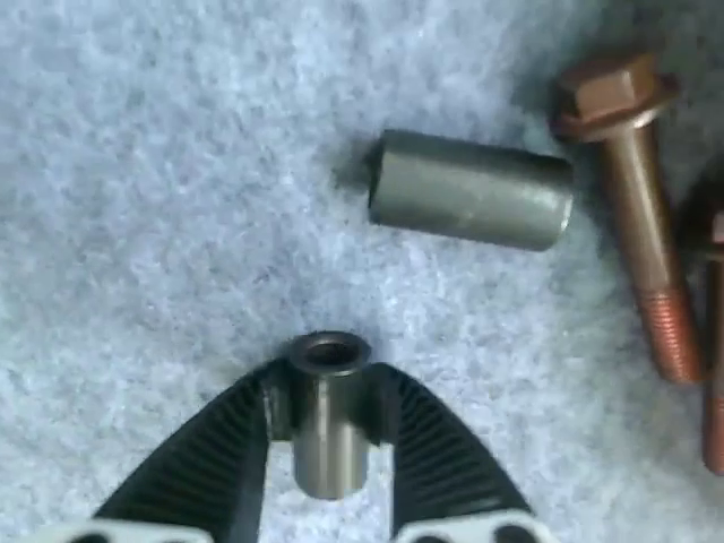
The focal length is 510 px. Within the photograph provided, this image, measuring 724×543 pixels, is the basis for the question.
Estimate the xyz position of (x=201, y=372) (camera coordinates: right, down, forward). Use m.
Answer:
(-0.036, 0.025, 0.120)

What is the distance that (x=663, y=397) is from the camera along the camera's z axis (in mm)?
131

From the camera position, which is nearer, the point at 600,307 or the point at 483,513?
the point at 483,513

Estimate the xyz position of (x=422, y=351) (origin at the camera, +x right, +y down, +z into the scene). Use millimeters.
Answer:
(16, 21, 122)

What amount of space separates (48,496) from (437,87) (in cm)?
13.6

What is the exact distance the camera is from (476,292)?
0.117 meters

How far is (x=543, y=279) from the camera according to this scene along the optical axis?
0.117 metres

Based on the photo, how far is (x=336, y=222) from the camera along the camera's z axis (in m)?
0.108

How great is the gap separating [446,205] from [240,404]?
5.6 centimetres

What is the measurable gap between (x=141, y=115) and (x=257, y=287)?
4.1 cm

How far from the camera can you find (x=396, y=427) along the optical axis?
9.8 centimetres

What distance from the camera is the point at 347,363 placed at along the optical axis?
107mm

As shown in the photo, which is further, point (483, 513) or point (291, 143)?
point (291, 143)

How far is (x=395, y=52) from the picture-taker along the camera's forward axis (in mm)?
96

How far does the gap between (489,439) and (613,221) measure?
6.3 cm

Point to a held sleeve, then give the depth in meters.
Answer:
[328,447], 0.110 meters

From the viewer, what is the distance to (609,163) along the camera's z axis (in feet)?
0.330

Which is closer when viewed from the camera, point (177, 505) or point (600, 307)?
point (177, 505)
